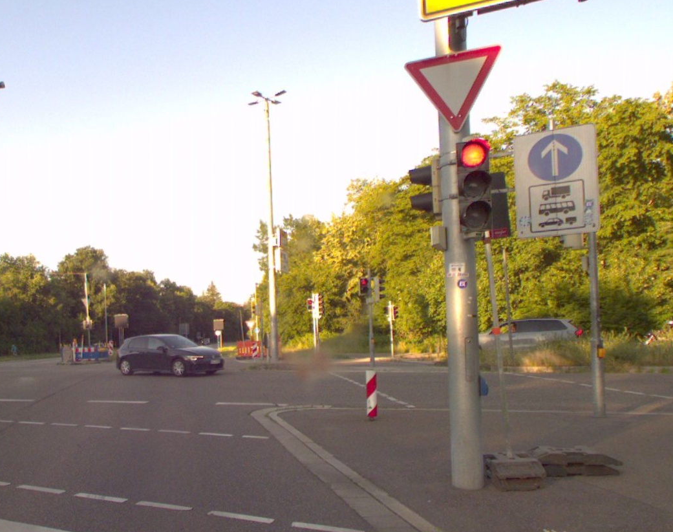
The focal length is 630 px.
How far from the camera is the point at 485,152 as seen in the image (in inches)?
249

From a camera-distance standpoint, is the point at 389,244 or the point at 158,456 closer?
the point at 158,456

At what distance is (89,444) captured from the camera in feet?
25.8

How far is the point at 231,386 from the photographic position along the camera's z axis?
16.1m

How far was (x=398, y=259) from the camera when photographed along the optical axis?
54944mm

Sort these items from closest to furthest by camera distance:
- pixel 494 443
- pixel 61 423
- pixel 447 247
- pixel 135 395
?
pixel 447 247 → pixel 494 443 → pixel 61 423 → pixel 135 395

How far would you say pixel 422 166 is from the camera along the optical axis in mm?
6890

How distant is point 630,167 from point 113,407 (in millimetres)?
44781

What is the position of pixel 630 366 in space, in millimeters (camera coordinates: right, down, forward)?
(7209, 2738, 19076)

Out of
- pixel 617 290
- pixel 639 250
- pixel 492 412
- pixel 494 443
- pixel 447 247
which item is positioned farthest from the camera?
pixel 639 250

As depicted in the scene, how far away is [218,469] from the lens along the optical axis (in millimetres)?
6702

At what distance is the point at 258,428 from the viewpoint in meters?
9.48

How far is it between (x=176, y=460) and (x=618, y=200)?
1892 inches

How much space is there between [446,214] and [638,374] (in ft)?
44.0

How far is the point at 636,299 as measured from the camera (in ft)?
135

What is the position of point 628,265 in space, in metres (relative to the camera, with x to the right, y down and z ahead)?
(15.56, 0.26, 42.08)

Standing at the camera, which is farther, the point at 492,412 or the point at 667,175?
the point at 667,175

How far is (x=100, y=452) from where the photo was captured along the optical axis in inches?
291

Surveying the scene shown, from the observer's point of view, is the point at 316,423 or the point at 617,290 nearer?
the point at 316,423

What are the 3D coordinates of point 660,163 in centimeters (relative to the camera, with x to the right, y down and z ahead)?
(2035, -639, 5101)

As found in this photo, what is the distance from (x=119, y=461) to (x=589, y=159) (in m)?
5.59

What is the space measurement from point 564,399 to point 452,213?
26.6 ft

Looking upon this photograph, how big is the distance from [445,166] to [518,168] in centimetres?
62
